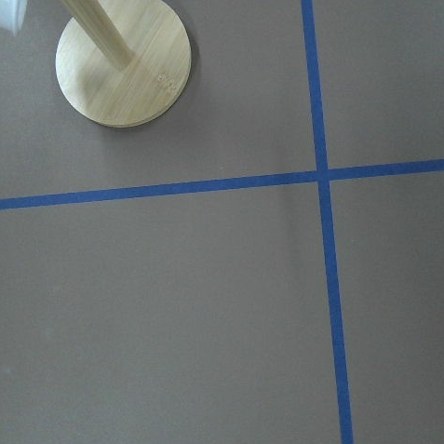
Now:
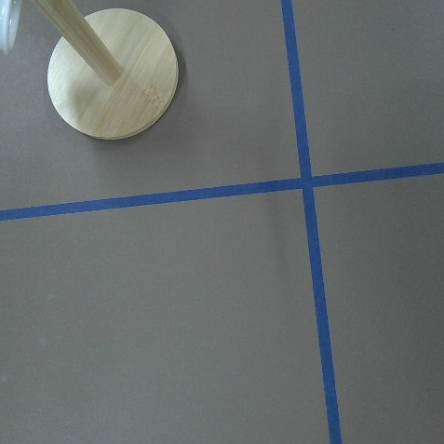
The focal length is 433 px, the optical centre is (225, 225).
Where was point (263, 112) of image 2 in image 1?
[279, 101]
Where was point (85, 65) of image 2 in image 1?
[95, 49]
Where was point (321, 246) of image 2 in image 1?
[336, 241]
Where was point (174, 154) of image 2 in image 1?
[186, 143]
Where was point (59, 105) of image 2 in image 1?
[67, 91]
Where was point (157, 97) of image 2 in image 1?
[169, 84]
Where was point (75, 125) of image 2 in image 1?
[84, 111]
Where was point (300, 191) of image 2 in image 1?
[315, 184]
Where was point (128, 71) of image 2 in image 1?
[140, 56]
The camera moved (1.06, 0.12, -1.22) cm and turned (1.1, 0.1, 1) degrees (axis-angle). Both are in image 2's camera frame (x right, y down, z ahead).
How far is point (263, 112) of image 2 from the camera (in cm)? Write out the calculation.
Same point in image 1: (279, 101)
Lens distortion: small
Corrected for the turn = (279, 101) rotated by (-1.1, -0.1, -1) degrees = (276, 109)
Shift in x = 276 − 263 = 13 px
Pixels from centre = 276 − 225 = 51 px
Depth = (focal length × move right − pixels from centre × move ahead) / shift = (433 × 1.06 − 51 × (-1.22)) / 13 = (458.98 − (-62.22)) / 13 = 521.2 / 13 = 40.1 cm
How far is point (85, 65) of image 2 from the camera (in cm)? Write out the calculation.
Same point in image 1: (95, 49)
Lens distortion: small
Corrected for the turn = (95, 49) rotated by (-1.1, -0.1, -1) degrees = (92, 61)
Shift in x = 92 − 85 = 7 px, too small to triangulate
Depth ≈ 41.3 cm
